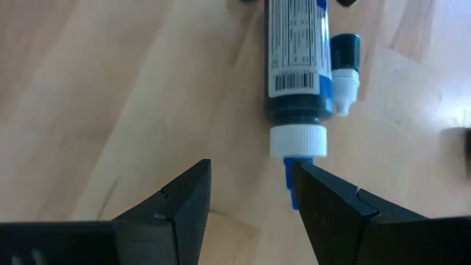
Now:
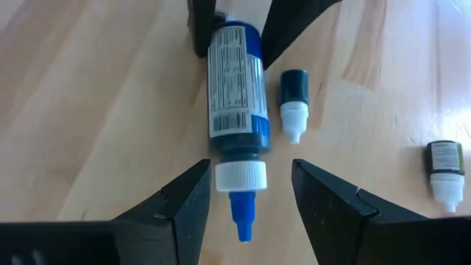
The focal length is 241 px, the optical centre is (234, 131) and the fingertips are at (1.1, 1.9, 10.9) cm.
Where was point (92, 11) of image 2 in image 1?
out of view
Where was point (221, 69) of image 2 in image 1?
[286, 22]
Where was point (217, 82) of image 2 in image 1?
[281, 35]
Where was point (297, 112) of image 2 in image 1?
[348, 81]
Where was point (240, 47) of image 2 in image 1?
out of view
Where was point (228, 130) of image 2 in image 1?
[293, 90]
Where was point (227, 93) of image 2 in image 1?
[293, 49]
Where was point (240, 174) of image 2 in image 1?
[299, 139]
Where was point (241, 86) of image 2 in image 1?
[310, 42]
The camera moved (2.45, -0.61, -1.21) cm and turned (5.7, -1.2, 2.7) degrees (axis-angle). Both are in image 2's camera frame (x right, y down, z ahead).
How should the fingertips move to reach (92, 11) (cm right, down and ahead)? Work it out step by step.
Match in image 1: out of view, so can't triangulate
Estimated depth ≈ 15.6 cm
Right of the camera ≈ -9.3 cm
Down from the camera ≈ -7.9 cm
Offset = (right, down, depth) − fingertips = (-9.3, -7.9, 15.6) − (1.1, 1.9, 10.9) = (-10.4, -9.8, 4.7) cm
Would the fingertips close on that exact spot? no
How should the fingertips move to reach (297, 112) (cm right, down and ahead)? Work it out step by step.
Match in image 1: (348, 81)
Lens distortion: small
Without the rotation = (348, 81) rotated by (-5.7, 1.2, -2.7) degrees = (350, 100)
Parallax in x = 350 − 297 = 53 px
Pixels from centre = 350 − 234 = 116 px
Depth = (focal length × move right − pixels from centre × move ahead) ÷ parallax = (241 × 2.45 − 116 × (-1.21)) ÷ 53 = (590.45 − (-140.36)) ÷ 53 = 730.81 ÷ 53 = 13.8 cm
Right of the camera = (x − centre x) × depth ÷ focal length = (297 − 234) × 13.8 ÷ 241 = 3.6 cm
Down from the camera = (y − centre y) × depth ÷ focal length = (112 − 131) × 13.8 ÷ 241 = -1.1 cm
Offset = (right, down, depth) − fingertips = (3.6, -1.1, 13.8) − (1.1, 1.9, 10.9) = (2.5, -3.0, 2.9) cm
Would the fingertips close on that exact spot? no
